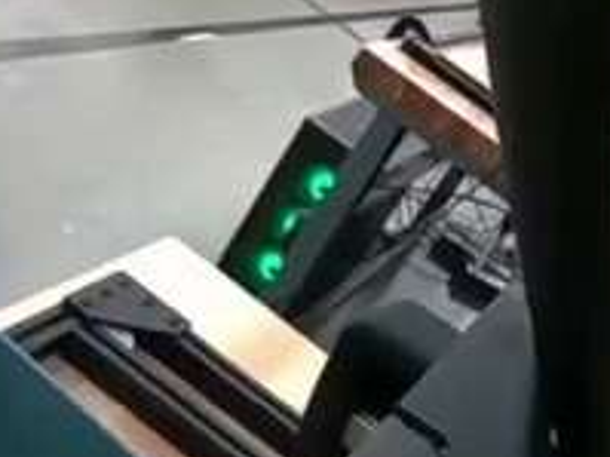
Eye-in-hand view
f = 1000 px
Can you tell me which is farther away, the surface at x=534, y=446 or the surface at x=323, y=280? surface at x=323, y=280
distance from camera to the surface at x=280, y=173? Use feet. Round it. 7
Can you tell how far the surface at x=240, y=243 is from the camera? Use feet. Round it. 7
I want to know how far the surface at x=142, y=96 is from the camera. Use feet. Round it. 10
